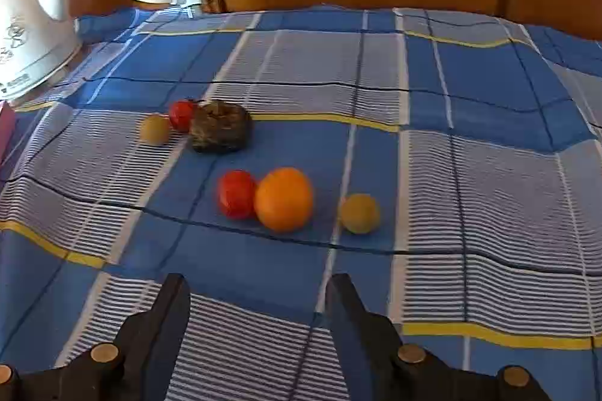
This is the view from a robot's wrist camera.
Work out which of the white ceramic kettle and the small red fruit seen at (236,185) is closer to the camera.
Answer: small red fruit
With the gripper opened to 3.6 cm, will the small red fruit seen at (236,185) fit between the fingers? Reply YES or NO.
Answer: YES
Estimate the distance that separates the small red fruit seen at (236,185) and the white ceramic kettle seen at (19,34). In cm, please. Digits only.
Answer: 35.7
